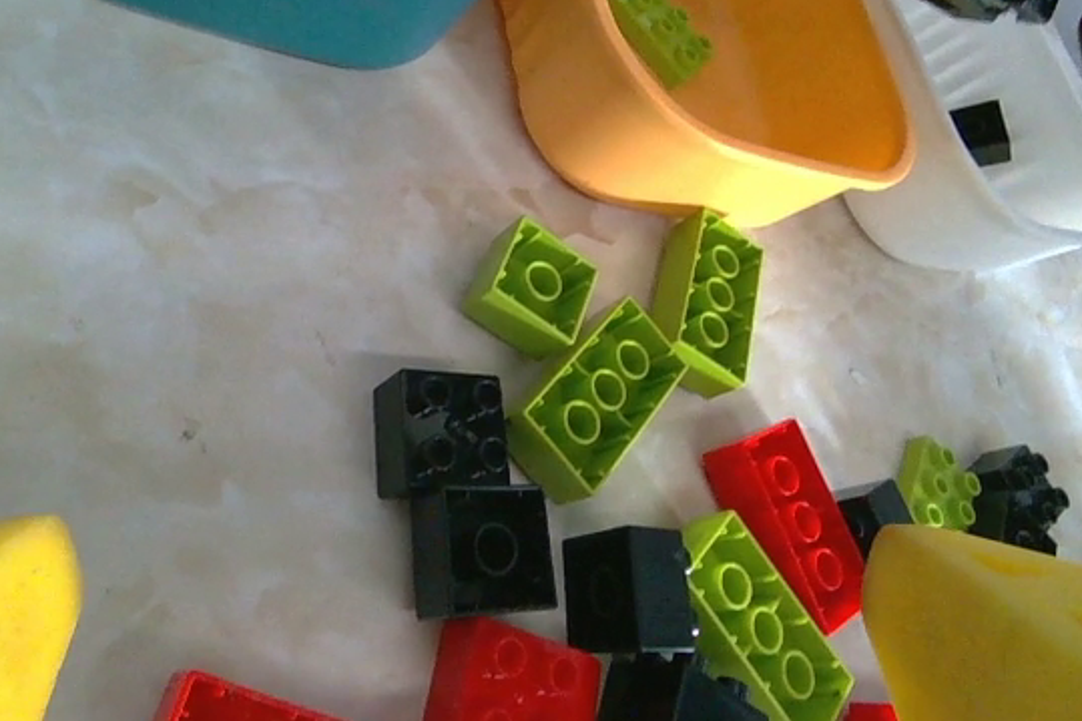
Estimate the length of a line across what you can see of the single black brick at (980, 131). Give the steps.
True size ≈ 3.6 cm
Edge pixels: (974, 105), (990, 166)
Apparent size = √((990 - 974)² + (166 - 105)²) = 63 px
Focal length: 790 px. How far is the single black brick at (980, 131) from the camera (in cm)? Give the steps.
Depth = focal length · true size / apparent size = 790 · 3.6 / 63 = 45.1 cm
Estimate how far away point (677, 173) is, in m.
0.270
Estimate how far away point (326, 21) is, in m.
0.239
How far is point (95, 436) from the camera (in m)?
0.187
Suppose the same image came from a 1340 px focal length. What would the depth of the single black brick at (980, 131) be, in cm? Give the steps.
Depth = focal length · true size / apparent size = 1340 · 3.6 / 63 = 76.6 cm
